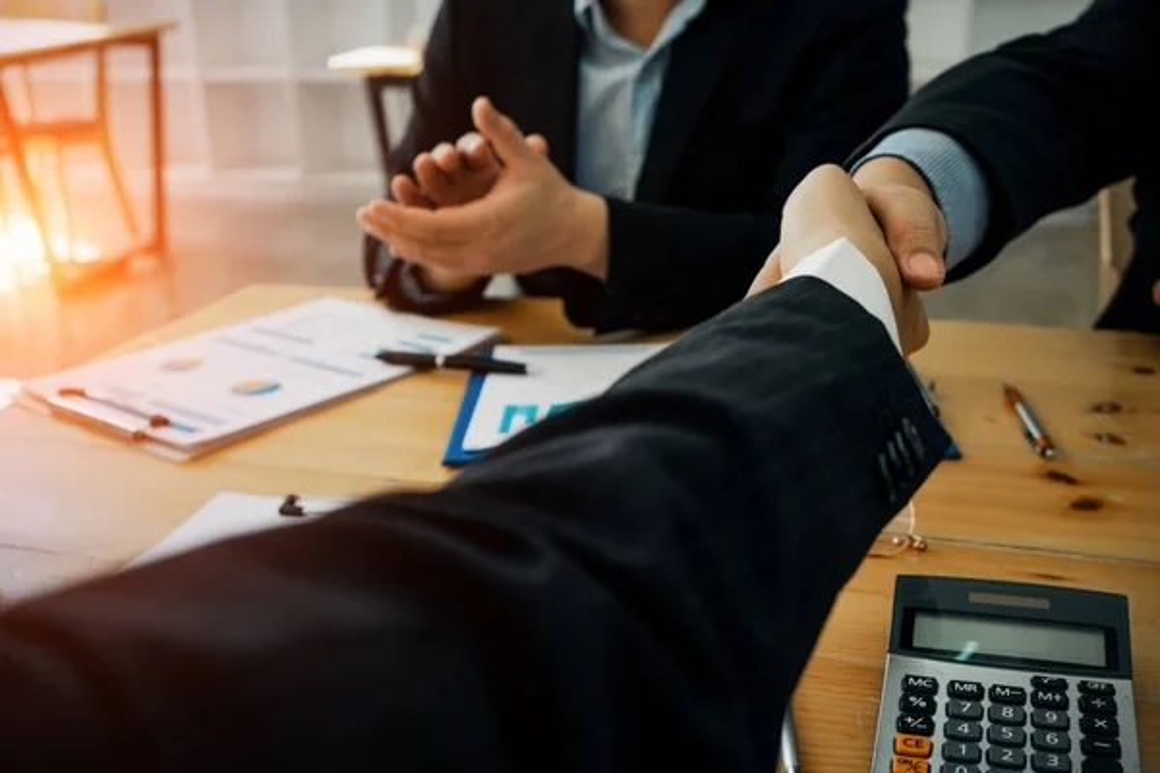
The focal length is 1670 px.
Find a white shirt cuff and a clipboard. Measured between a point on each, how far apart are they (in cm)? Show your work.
White shirt cuff: at (851, 281), depth ≈ 76.5 cm
Clipboard: at (244, 375), depth ≈ 110.3 cm
Gap across the image ≈ 34.8 cm
Depth gap = 110.3 − 76.5 = 33.8 cm
Distance = √(gap across the image² + depth gap²) = √(34.8² + 33.8²) = 48.5 cm
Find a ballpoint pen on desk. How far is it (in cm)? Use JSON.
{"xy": [451, 362], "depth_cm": 111.8}
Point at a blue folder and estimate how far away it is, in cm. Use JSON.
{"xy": [470, 404], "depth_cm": 105.7}
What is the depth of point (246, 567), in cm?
55.9
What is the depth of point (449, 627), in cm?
56.5
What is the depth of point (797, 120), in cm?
131.1
